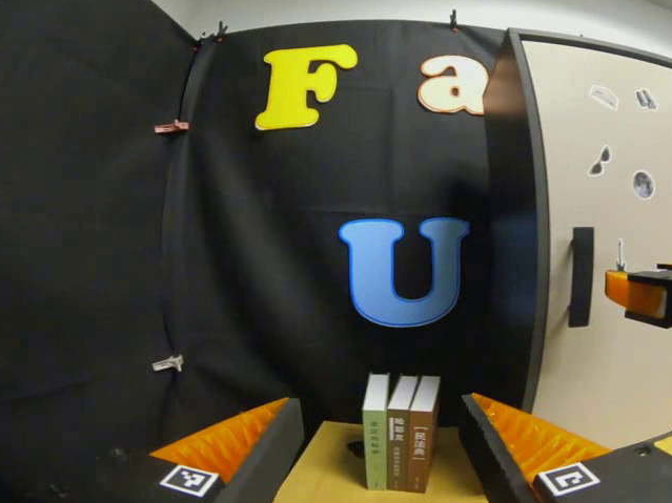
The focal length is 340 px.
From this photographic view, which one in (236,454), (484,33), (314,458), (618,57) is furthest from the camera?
(484,33)

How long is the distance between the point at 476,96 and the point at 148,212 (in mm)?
970

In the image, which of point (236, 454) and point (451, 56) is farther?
point (451, 56)

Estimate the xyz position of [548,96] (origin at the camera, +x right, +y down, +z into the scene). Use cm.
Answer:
(29.6, -25.5, 36.2)

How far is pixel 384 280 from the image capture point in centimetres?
85.6

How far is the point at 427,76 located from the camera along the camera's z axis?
0.838m

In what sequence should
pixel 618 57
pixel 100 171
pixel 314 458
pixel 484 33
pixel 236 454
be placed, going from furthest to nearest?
1. pixel 484 33
2. pixel 314 458
3. pixel 100 171
4. pixel 618 57
5. pixel 236 454

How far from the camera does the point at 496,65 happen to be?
19.83 inches

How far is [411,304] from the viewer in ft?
2.791

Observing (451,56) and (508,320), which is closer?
(508,320)

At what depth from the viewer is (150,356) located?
28.48 inches

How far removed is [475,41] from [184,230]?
1.087 meters

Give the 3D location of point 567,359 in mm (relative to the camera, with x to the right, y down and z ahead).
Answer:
(322, 181, 373)

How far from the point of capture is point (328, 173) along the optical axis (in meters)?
0.860

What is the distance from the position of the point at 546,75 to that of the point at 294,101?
685mm

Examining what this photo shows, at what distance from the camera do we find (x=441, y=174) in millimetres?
838

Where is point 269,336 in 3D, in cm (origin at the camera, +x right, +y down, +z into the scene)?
(-18.1, 25.7, 86.4)

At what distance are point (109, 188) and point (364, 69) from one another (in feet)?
2.542

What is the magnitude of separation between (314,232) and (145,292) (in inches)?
18.70

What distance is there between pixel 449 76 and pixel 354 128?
1.141ft

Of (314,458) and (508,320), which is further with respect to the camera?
(314,458)

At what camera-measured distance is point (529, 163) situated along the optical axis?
39.9 cm

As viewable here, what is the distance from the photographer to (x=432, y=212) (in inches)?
33.15
